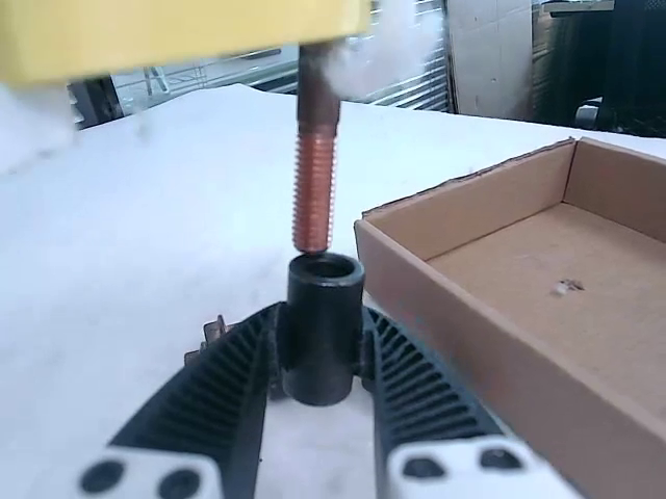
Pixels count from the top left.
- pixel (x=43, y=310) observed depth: 257 mm
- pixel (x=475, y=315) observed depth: 169 mm
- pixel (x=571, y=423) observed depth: 146 mm
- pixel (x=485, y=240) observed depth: 270 mm
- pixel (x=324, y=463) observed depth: 164 mm
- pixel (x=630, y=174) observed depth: 257 mm
